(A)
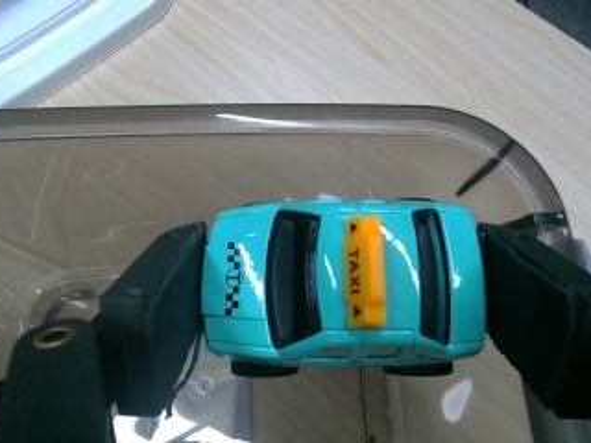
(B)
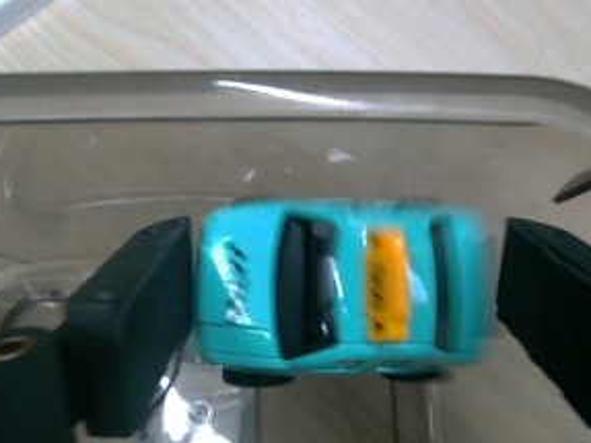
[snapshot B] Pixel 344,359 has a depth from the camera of 3.0 inches.
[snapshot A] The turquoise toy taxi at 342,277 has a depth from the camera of 3.0 inches.
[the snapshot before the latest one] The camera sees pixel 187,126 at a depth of 4.5 inches.
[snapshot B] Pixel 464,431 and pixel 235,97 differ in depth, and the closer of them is pixel 235,97.
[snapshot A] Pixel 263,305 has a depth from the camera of 3.1 inches.
